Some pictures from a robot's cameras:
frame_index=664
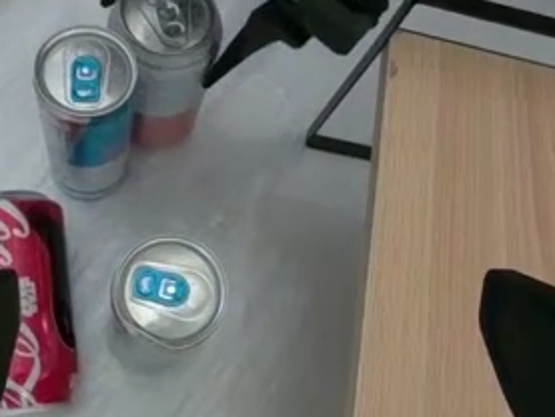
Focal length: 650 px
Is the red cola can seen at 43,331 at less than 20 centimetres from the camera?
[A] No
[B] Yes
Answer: A
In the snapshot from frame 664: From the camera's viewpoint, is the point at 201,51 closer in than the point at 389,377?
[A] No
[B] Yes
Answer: A
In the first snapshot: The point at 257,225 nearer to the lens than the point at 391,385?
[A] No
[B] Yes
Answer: A
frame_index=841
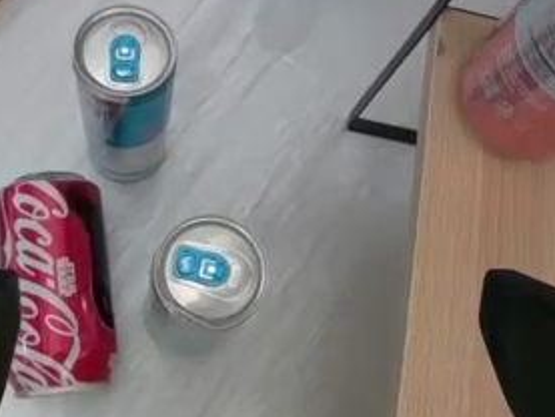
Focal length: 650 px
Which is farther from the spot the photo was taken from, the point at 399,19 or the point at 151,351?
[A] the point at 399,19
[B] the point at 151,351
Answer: A
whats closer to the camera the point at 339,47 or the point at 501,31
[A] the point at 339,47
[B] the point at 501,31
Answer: B
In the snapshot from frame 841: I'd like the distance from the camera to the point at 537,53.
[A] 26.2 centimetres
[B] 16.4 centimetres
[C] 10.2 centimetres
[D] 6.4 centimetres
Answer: A
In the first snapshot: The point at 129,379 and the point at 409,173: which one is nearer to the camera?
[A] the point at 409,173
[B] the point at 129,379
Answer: A
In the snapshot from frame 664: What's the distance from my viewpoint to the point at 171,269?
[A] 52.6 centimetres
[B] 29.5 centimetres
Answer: B
